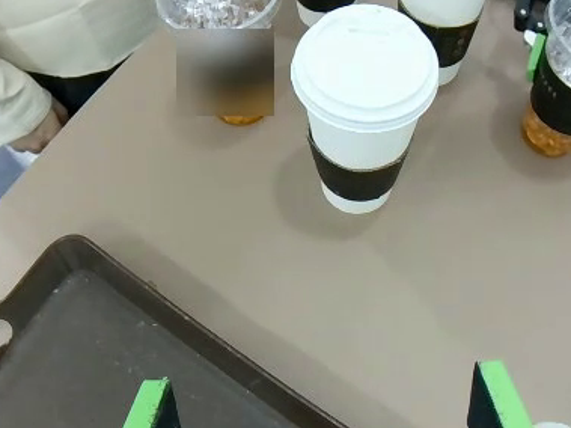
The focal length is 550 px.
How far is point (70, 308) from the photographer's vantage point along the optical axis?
1.443ft

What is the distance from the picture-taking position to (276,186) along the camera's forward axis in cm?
47.3

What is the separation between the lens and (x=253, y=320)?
1.403 feet

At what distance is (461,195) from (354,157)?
153 mm

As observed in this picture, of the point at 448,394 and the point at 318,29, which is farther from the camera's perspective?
the point at 448,394

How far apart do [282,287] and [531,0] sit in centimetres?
32.7

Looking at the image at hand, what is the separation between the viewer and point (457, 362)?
1.320 feet

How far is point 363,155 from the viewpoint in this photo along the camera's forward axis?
347 mm

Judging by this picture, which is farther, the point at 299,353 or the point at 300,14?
the point at 300,14

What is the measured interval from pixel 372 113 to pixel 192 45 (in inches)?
6.15

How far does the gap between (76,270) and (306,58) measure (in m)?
0.275

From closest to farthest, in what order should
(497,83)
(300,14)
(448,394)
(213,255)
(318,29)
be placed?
1. (318,29)
2. (448,394)
3. (213,255)
4. (497,83)
5. (300,14)

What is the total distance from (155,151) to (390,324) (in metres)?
0.262

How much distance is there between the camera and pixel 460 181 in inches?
18.21

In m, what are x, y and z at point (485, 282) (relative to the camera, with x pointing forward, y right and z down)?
(0.426, 0.165, 0.056)

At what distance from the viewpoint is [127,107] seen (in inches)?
20.46

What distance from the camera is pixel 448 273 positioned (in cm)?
43.2

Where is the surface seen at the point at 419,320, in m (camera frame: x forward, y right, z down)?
(0.419, 0.107, 0.083)

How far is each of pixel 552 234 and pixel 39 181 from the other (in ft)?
1.565

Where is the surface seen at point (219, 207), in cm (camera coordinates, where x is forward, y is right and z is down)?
(46.9, -5.7, -0.6)

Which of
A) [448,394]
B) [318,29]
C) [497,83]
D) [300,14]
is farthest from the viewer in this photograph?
[300,14]

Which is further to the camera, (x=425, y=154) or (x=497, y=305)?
(x=425, y=154)

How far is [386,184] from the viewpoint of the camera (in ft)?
1.351
